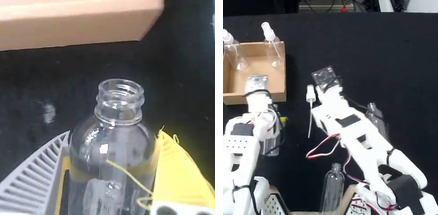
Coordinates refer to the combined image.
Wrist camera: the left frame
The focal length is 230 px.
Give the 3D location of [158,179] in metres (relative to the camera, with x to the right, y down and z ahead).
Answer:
(0.021, 0.029, 0.095)

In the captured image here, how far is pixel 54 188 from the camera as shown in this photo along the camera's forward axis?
9.2 centimetres

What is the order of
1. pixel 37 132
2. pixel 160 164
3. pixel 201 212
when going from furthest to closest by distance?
pixel 37 132, pixel 160 164, pixel 201 212

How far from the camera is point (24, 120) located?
0.16 meters

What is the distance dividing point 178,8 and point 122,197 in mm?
137

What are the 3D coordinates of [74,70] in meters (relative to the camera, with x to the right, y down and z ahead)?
(-0.023, -0.026, 0.165)

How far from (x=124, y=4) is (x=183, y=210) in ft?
0.29

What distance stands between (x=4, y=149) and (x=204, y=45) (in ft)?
0.52

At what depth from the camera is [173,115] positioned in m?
0.17

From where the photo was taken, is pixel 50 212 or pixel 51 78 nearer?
pixel 50 212

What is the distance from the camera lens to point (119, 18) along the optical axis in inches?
4.71

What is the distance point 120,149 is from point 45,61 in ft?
0.31

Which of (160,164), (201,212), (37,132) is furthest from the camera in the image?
(37,132)

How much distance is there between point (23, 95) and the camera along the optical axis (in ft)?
0.53

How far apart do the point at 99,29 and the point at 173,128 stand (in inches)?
3.39

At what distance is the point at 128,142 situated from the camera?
10.4 centimetres

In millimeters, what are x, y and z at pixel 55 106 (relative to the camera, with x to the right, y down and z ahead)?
(-37, -1, 164)

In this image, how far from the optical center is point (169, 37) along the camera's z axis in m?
0.17

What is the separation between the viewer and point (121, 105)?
0.10 m

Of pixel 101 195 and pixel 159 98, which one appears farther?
pixel 159 98

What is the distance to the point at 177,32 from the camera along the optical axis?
17.0cm

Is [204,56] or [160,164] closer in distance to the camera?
[160,164]

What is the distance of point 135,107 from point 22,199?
57mm
